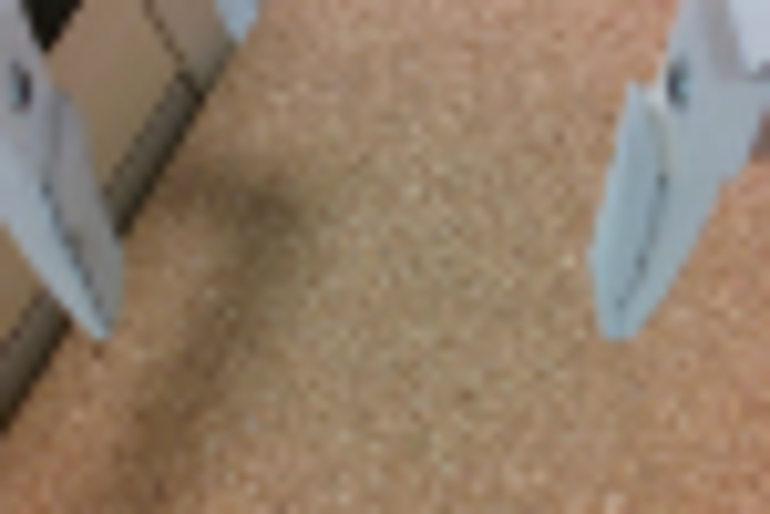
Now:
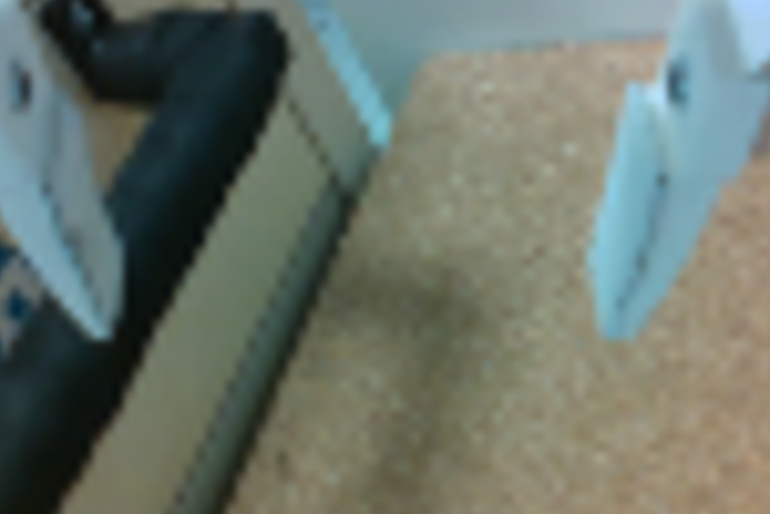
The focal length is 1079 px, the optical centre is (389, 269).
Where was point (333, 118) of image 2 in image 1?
[189, 10]
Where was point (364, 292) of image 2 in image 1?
[198, 185]
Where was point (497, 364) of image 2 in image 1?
[308, 264]
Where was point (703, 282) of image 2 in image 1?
[503, 204]
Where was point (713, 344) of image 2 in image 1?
[501, 262]
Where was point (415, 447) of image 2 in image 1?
[220, 335]
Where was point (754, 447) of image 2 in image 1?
[517, 358]
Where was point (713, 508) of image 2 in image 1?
[471, 410]
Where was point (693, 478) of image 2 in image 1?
[459, 381]
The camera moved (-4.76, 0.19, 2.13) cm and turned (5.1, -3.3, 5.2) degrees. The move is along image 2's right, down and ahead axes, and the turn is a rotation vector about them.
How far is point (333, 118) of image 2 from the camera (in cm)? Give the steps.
In image 1: (189, 10)
Lens distortion: small
Corrected for the turn = (189, 10) rotated by (-5.1, 3.3, -5.2) degrees = (238, 127)
Parallax in x = 238 − 333 = -95 px
Pixels from centre = 238 − 389 = -151 px
Depth = (focal length × move right − pixels from centre × move ahead) ÷ parallax = (1079 × (-4.76) − (-151) × 2.13) ÷ (-95) = (-5136.04 − (-321.63)) ÷ (-95) = -4814.41 ÷ (-95) = 50.7 cm
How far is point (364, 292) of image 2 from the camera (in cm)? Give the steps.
In image 1: (198, 185)
Lens distortion: small
Corrected for the turn = (198, 185) rotated by (-5.1, 3.3, -5.2) degrees = (259, 296)
Parallax in x = 259 − 364 = -105 px
Pixels from centre = 259 − 389 = -130 px
Depth = (focal length × move right − pixels from centre × move ahead) ÷ parallax = (1079 × (-4.76) − (-130) × 2.13) ÷ (-105) = (-5136.04 − (-276.9)) ÷ (-105) = -4859.14 ÷ (-105) = 46.3 cm
